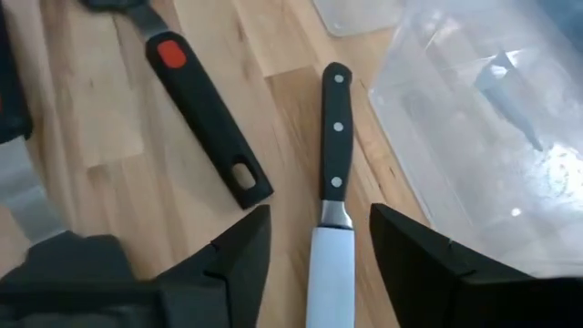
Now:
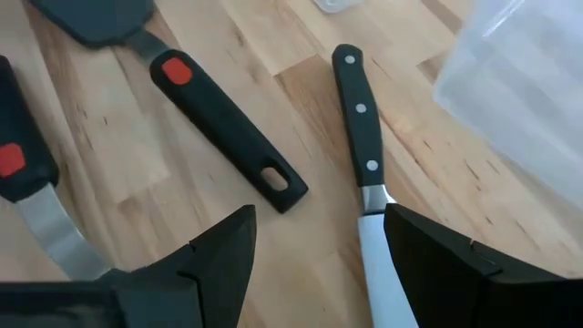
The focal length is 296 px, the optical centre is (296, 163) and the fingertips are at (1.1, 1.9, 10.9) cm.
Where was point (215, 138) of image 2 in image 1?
[195, 125]
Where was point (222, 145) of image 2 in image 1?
[201, 134]
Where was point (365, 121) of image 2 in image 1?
[339, 139]
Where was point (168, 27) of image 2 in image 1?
[173, 8]
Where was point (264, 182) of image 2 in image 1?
[233, 177]
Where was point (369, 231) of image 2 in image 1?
[320, 241]
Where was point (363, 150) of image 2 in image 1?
[332, 166]
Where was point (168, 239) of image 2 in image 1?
[130, 214]
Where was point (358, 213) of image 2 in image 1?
[314, 223]
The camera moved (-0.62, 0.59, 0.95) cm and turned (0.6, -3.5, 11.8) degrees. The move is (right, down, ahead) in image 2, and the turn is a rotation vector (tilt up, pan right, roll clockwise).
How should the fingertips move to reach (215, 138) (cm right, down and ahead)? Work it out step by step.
In image 1: (195, 125)
Lens distortion: small, but the shift is too small to rely on once the turn is undone
Estimated depth ≈ 17.0 cm
Right of the camera = (x − centre x) × depth / focal length = (215 − 296) × 17.0 / 296 = -4.7 cm
Down from the camera = (y − centre y) × depth / focal length = (138 − 163) × 17.0 / 296 = -1.4 cm
From the fingertips = (right, down, depth) − fingertips = (-4.7, -1.4, 17.0) − (1.1, 1.9, 10.9) = (-5.8, -3.3, 6.1) cm
Between the fingers? no
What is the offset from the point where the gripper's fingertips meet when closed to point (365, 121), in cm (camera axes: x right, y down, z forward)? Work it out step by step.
In image 1: (339, 139)
Lens distortion: small
With the camera's turn undone = (339, 139) rotated by (-0.6, 3.5, -11.8) degrees = (352, 132)
Parallax in x = 352 − 365 = -13 px
Pixels from centre = 352 − 296 = 56 px
Depth = (focal length × move right − pixels from centre × move ahead) / parallax = (296 × (-0.62) − 56 × 0.95) / (-13) = (-183.52 − 53.2) / (-13) = -236.72 / (-13) = 18.2 cm
Right of the camera = (x − centre x) × depth / focal length = (365 − 296) × 18.2 / 296 = 4.2 cm
Down from the camera = (y − centre y) × depth / focal length = (121 − 163) × 18.2 / 296 = -2.6 cm
From the fingertips = (right, down, depth) − fingertips = (4.2, -2.6, 18.2) − (1.1, 1.9, 10.9) = (3.1, -4.5, 7.3) cm
Between the fingers? no
